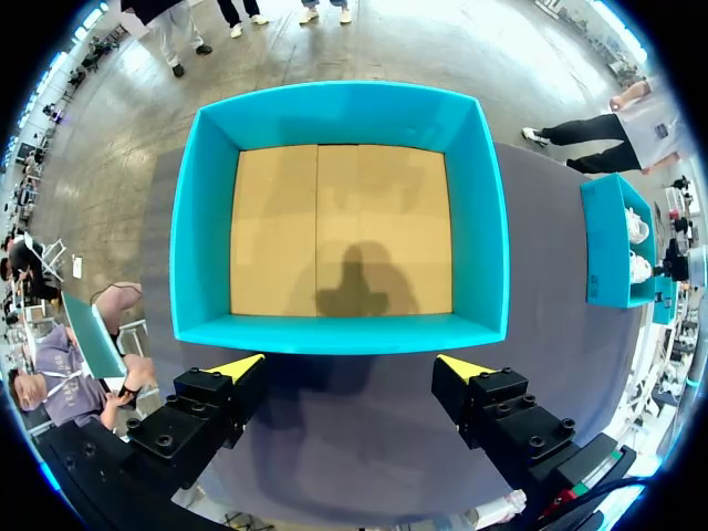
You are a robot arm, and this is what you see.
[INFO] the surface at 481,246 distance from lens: 25.5 centimeters
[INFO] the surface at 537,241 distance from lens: 34.9 centimeters
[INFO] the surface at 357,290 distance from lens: 34.3 centimeters
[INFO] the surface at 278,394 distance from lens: 34.5 centimeters
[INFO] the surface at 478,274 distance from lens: 26.5 centimeters
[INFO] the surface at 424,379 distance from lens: 34.6 centimeters
